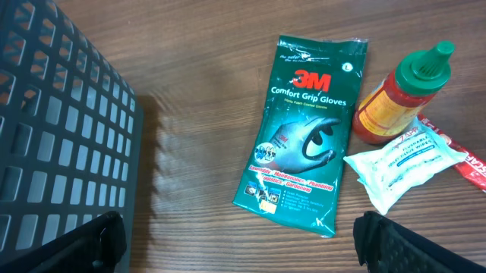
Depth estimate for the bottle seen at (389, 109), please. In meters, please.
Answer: The camera is 0.26 meters from the bottle seen at (389, 109).
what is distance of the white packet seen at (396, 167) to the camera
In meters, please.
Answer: 0.30 meters.
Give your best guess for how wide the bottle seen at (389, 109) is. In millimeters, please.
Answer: roughly 46 millimeters
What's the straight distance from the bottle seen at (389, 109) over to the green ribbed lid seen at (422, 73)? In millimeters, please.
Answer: The distance is about 55 millimeters.
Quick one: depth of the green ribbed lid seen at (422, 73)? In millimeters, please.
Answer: Depth: 212 millimeters.
